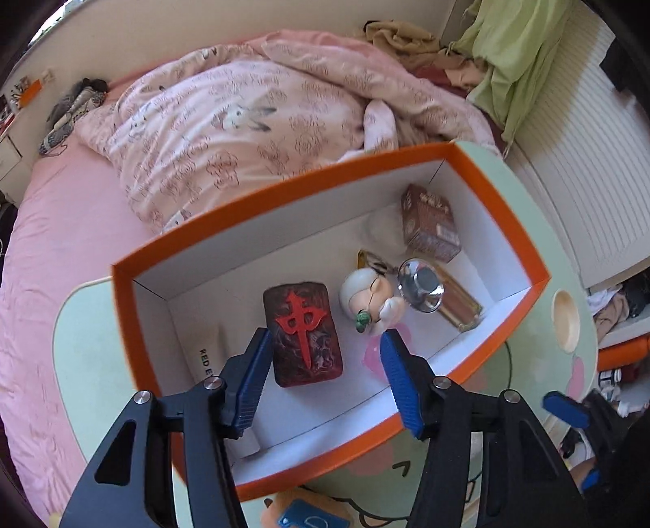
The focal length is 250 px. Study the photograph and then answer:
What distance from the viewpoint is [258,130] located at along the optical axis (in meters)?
0.263

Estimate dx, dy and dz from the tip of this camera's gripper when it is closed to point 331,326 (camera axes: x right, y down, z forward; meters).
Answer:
(0.004, -0.004, 0.006)

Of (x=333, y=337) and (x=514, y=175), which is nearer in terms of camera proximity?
(x=333, y=337)

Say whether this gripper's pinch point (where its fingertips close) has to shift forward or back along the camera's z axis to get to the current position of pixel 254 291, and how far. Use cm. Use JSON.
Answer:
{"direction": "forward", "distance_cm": 3.5}

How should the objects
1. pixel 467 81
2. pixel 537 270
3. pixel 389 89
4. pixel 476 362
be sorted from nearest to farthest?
pixel 476 362 < pixel 537 270 < pixel 389 89 < pixel 467 81

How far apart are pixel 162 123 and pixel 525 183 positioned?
925 mm

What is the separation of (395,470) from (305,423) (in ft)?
0.252

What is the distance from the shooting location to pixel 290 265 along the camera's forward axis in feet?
0.574

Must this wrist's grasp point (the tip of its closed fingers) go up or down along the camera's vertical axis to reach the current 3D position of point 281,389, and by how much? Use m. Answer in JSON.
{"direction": "down", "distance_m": 0.040}

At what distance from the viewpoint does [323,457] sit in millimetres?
81

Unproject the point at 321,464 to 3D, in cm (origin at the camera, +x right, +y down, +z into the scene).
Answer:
(-0.1, 7.7, 7.8)

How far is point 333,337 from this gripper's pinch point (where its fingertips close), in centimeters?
0.7

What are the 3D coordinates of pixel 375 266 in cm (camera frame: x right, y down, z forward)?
(3.4, -0.3, 16.5)

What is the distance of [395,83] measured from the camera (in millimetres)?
282

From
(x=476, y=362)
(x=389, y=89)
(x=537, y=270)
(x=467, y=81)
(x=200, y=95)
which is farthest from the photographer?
(x=467, y=81)

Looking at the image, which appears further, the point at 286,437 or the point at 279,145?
the point at 279,145

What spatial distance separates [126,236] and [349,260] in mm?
490

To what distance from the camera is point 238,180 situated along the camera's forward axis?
0.265m

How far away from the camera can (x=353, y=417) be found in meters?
0.131

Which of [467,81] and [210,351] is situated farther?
[467,81]

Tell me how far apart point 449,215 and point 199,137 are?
290 mm

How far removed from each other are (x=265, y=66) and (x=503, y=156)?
70.8cm

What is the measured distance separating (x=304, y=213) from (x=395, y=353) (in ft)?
0.332

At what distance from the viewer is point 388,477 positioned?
0.127m

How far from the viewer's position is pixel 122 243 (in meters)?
0.392

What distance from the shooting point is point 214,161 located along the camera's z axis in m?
0.255

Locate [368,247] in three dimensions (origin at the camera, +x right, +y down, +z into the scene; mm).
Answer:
(33, -18, 186)
